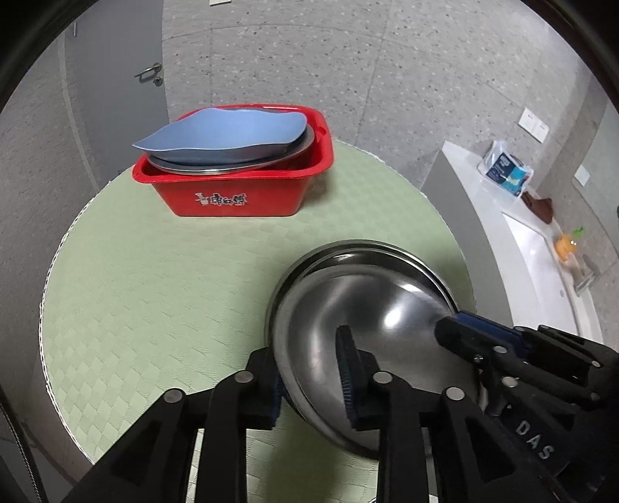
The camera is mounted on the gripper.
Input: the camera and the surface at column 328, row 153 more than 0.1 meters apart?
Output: Yes.
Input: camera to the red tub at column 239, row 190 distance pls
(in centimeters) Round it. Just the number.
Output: 27
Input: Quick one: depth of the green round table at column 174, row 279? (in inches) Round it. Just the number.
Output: 10
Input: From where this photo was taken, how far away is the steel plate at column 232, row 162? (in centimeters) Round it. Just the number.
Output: 25
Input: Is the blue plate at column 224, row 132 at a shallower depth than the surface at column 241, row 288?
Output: No.
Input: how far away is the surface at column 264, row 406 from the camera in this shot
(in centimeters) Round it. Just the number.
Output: 7
